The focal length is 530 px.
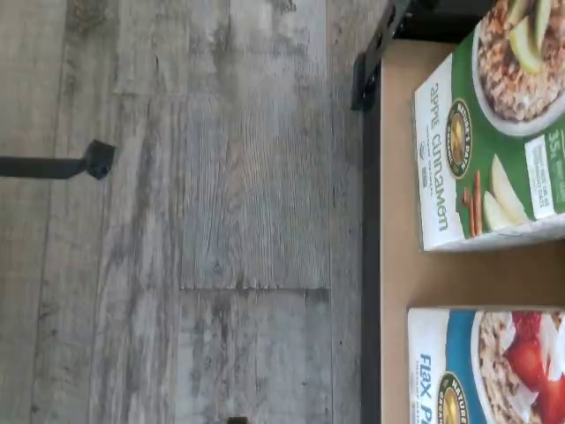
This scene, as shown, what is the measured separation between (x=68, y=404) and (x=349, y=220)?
28.5 centimetres

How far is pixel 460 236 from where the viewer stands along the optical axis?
1.099 ft

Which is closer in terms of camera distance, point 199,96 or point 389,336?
point 389,336

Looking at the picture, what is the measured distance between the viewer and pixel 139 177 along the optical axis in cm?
48.0

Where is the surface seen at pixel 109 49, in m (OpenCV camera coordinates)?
(-0.168, -0.160, 0.501)

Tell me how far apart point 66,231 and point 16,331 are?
0.092 m

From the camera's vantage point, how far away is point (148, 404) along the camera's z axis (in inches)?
17.55

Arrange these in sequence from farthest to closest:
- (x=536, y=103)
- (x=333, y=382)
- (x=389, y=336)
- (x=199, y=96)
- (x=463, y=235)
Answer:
(x=199, y=96) > (x=333, y=382) > (x=389, y=336) > (x=463, y=235) > (x=536, y=103)

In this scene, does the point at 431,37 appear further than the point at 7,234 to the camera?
No

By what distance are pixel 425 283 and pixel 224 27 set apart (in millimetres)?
305

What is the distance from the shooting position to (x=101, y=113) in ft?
1.605

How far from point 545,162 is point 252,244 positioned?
0.280m

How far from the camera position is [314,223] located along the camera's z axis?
0.484 metres

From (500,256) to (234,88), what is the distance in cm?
27.7

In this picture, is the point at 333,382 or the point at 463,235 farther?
the point at 333,382

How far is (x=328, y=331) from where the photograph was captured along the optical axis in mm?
467

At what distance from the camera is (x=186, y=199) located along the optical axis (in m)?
0.479

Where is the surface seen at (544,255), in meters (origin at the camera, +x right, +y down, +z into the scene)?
(0.198, 0.026, 0.417)

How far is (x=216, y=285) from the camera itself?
467mm

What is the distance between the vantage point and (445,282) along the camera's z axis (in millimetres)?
403

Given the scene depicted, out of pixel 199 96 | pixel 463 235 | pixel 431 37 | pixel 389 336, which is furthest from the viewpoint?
pixel 199 96

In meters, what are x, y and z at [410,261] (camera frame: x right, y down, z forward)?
(0.092, 0.030, 0.405)

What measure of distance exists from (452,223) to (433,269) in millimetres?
69
